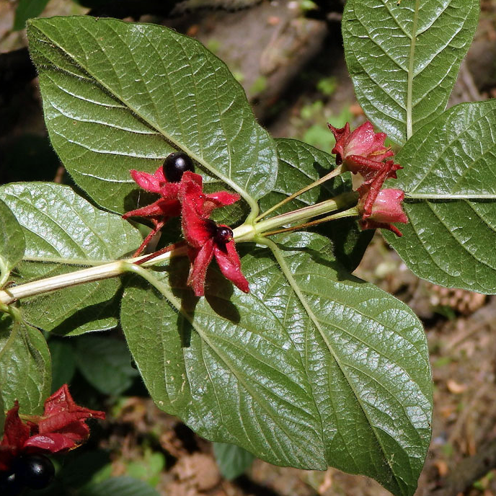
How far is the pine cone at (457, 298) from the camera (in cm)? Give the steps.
Edges: (429, 289), (485, 302)
True size ≈ 5.1 cm
Size in the image = √((485 − 429)² + (302 − 289)²) = 57 px
Focal length ≈ 1210 px
Depth = focal length × true size / size in the image = 1210 × 5.1 / 57 = 108.3 cm
